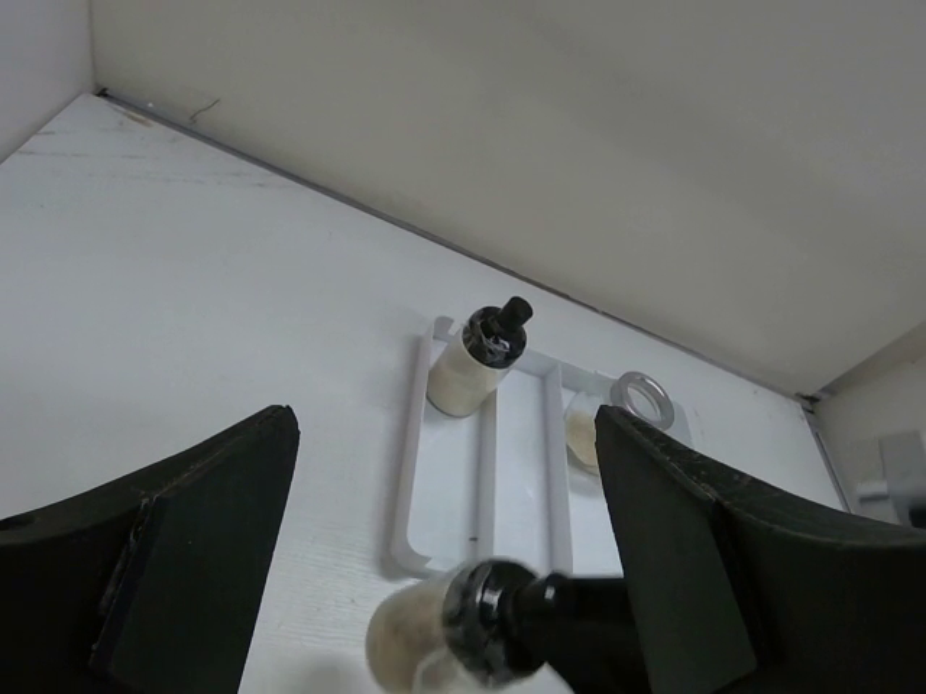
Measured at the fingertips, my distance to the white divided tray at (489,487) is 398mm.
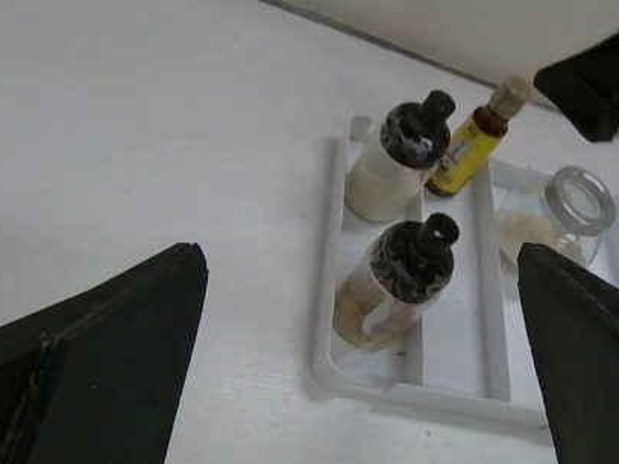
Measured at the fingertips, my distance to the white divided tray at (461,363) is 394mm.
